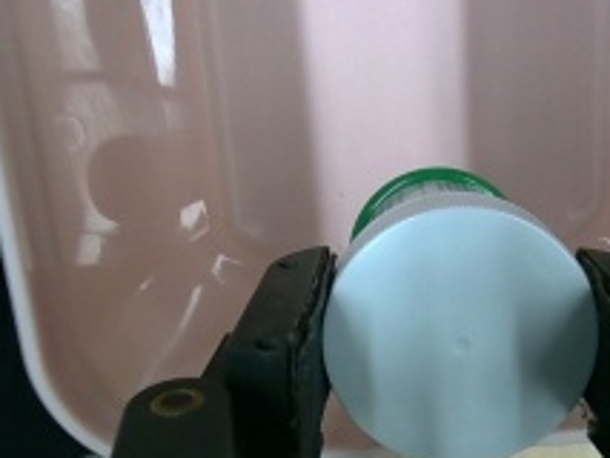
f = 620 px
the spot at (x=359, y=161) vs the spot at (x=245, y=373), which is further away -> spot at (x=359, y=161)
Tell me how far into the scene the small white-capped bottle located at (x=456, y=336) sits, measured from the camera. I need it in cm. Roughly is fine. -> 7
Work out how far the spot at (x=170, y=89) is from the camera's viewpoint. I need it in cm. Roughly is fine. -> 23
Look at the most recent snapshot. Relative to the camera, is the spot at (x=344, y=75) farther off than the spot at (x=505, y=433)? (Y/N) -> Y
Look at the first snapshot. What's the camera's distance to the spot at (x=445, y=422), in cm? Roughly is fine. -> 7
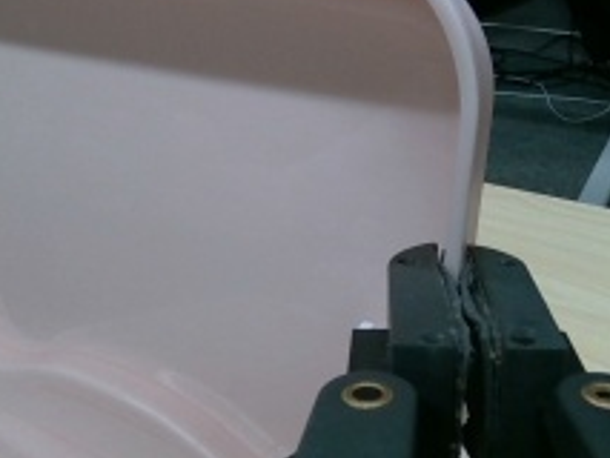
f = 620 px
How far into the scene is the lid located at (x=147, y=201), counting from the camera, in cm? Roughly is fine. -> 18
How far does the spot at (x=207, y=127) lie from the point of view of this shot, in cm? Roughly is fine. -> 16
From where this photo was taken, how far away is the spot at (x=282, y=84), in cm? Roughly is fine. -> 14
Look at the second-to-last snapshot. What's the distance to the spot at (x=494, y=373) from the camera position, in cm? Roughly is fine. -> 7
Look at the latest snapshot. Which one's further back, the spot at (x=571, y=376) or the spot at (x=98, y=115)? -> spot at (x=98, y=115)
